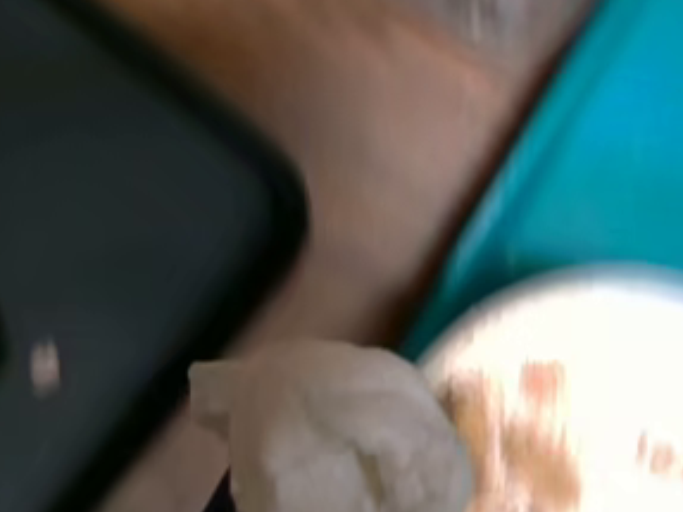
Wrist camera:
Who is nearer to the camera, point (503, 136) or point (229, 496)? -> Point (229, 496) is nearer.
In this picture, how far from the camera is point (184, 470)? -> Maybe 24.0 centimeters.
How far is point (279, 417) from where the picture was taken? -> That's 8.5 centimeters.
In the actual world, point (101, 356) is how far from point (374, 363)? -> My estimate is 15.6 centimeters.
